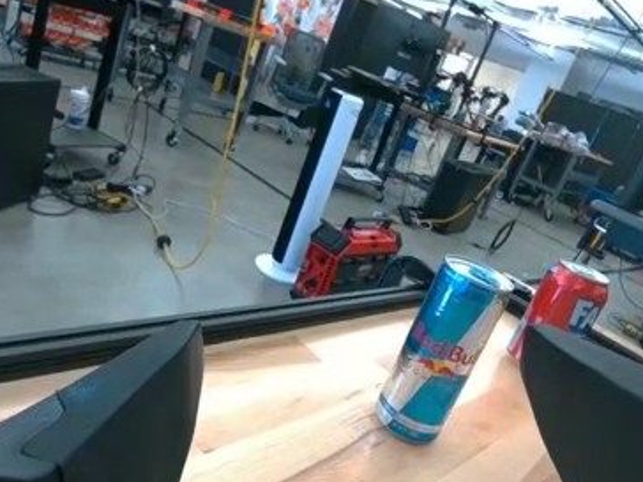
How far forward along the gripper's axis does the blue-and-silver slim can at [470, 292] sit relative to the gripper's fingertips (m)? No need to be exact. Looks like 0.25 m.
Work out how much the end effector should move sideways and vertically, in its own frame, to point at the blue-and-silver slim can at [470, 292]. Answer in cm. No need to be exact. You'd move 9 cm right and 10 cm down.
